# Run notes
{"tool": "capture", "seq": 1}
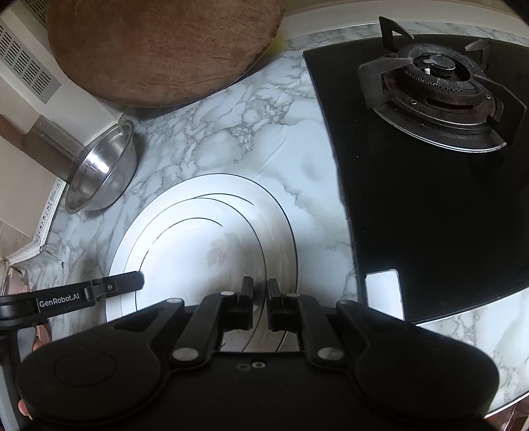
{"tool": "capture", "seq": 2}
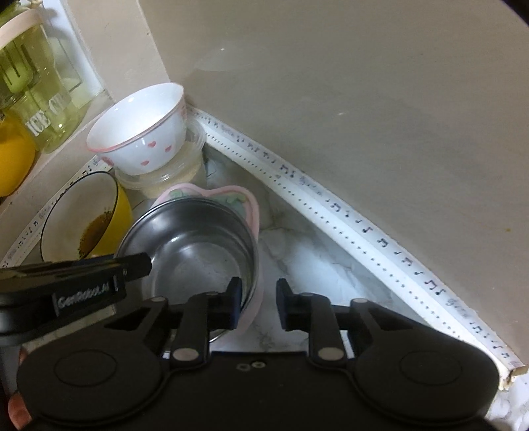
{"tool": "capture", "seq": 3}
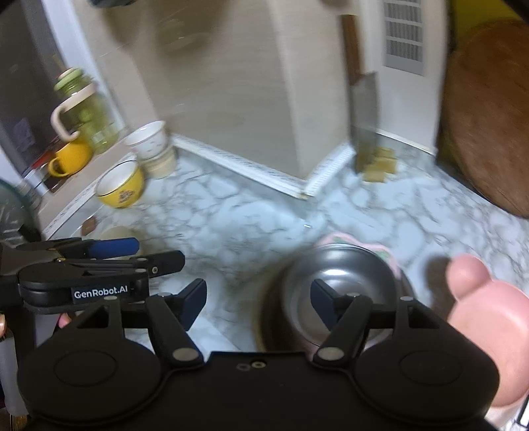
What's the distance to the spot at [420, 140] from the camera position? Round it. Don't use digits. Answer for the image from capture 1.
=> nineteen centimetres
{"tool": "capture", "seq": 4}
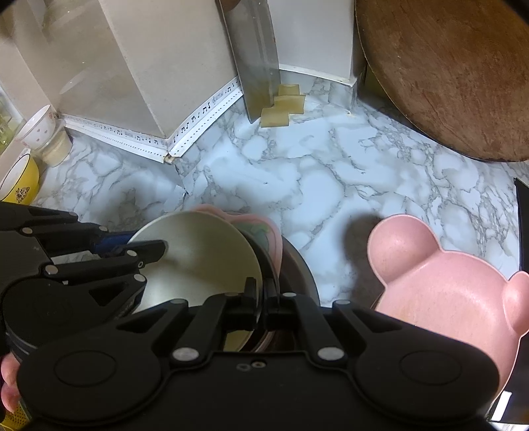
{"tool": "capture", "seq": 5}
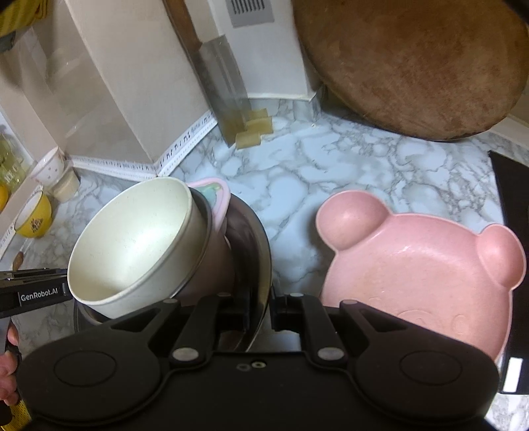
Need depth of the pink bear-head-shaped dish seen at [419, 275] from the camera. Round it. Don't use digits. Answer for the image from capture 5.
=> twenty centimetres
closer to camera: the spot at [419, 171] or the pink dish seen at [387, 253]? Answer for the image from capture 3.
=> the pink dish seen at [387, 253]
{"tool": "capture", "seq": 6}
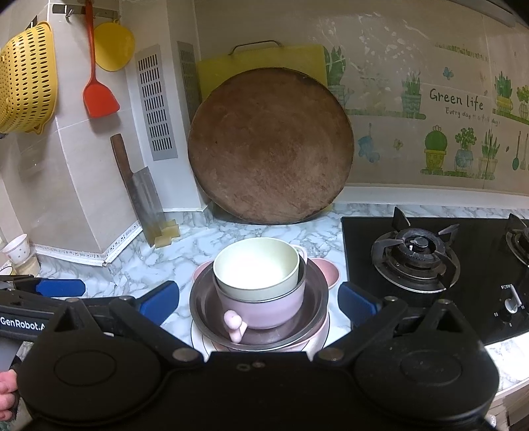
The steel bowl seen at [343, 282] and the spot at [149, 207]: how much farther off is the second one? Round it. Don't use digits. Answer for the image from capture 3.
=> twenty-four centimetres
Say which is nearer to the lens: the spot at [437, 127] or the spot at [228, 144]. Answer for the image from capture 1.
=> the spot at [437, 127]
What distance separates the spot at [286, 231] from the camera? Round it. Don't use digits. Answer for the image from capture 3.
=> forty centimetres
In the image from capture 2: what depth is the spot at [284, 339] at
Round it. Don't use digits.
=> twenty centimetres
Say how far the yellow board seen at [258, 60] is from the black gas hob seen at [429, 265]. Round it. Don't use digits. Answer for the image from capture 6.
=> fifty-nine centimetres
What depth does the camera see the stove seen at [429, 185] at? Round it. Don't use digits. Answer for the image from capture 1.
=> seventeen centimetres
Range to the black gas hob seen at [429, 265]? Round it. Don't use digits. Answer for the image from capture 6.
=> thirty-seven centimetres
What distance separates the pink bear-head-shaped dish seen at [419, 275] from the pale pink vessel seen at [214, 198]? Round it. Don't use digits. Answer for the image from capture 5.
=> twenty centimetres
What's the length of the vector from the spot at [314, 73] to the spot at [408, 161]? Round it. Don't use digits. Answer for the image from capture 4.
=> twenty centimetres
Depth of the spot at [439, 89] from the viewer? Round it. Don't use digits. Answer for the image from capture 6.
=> forty-six centimetres
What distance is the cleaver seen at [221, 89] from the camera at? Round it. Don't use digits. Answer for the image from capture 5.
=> thirty-seven centimetres
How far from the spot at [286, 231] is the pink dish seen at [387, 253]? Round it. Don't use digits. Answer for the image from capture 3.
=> eighteen centimetres
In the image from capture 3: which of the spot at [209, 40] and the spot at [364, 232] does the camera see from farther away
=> the spot at [364, 232]
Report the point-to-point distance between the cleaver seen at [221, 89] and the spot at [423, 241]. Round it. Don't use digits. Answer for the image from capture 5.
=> thirty-seven centimetres
